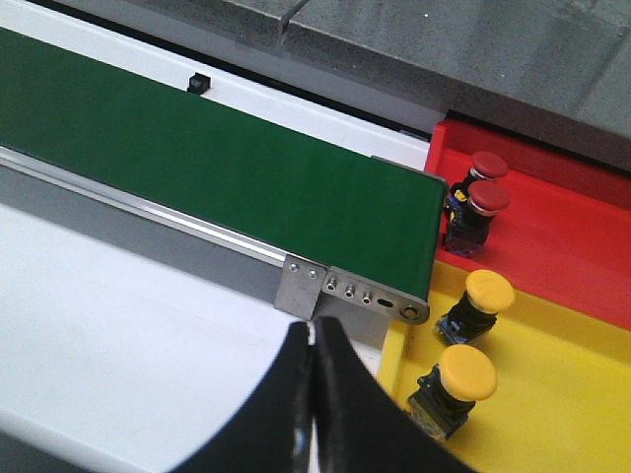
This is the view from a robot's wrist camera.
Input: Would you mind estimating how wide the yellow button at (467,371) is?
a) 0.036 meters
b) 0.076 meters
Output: a
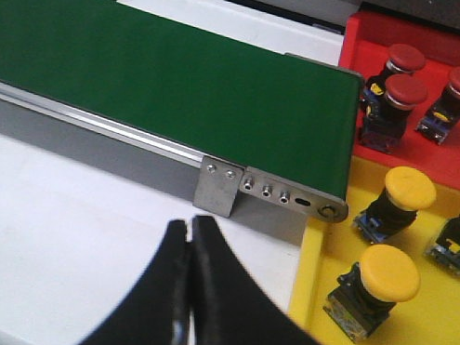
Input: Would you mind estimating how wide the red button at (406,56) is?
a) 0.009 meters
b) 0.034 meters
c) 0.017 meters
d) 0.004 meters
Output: b
